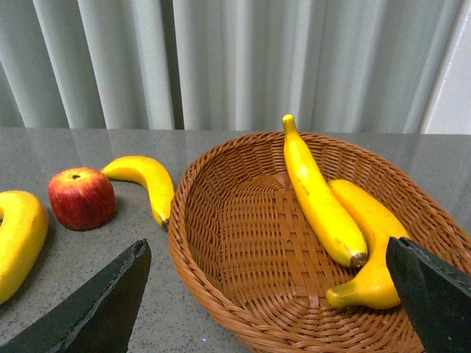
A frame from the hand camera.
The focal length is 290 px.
1. select one, left or right: which side of the wicker basket at pixel (249, 257) is the red apple on in the picture?
[A] right
[B] left
B
2. which direction does the wicker basket at pixel (249, 257) need to be dragged to reach the curved banana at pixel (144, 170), right or left?
[A] left
[B] right
A
3. Select up or down. In the frame, which way is the curved banana from the wicker basket at pixel (249, 257)?
[A] up
[B] down
A
4. In the image, should the red apple move up or down to reach the wicker basket at pixel (249, 257)?
[A] up
[B] down
B
